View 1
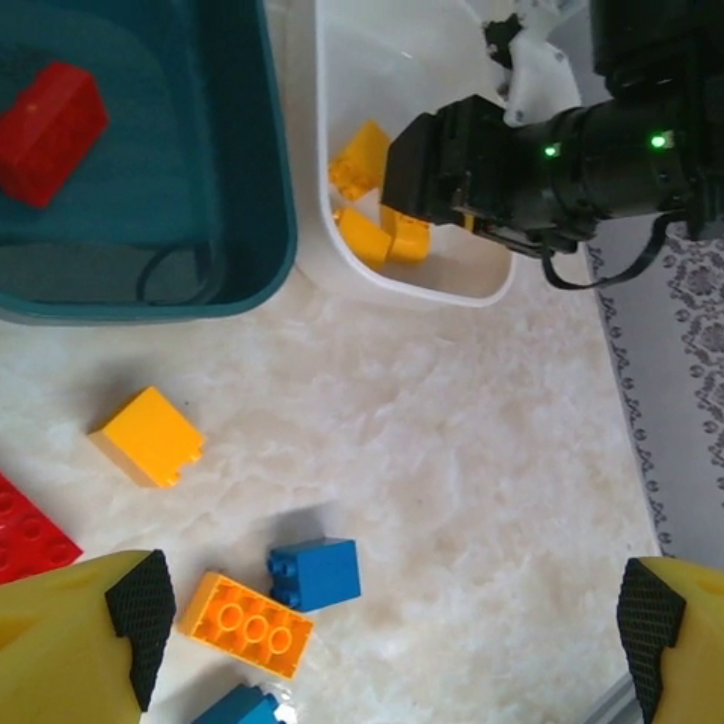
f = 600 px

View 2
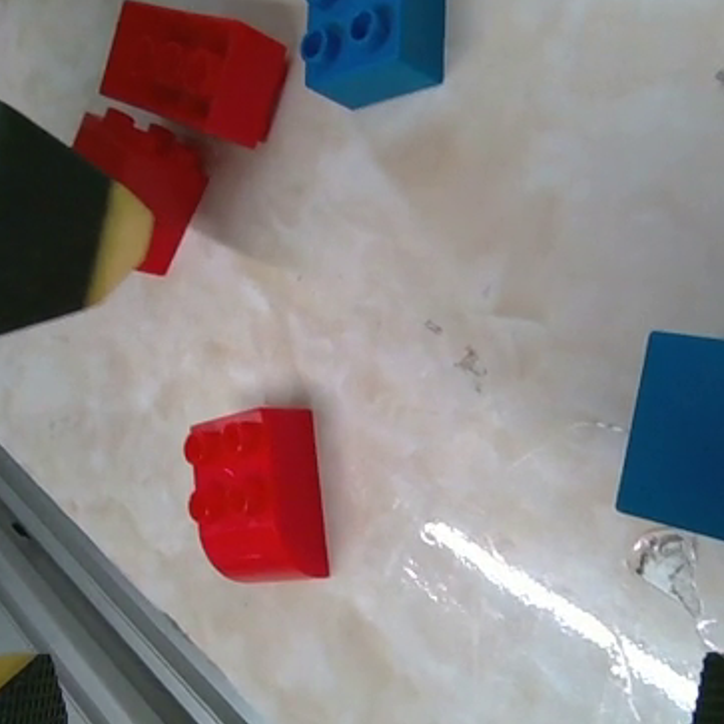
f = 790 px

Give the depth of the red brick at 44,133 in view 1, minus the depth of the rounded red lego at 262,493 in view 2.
61 mm
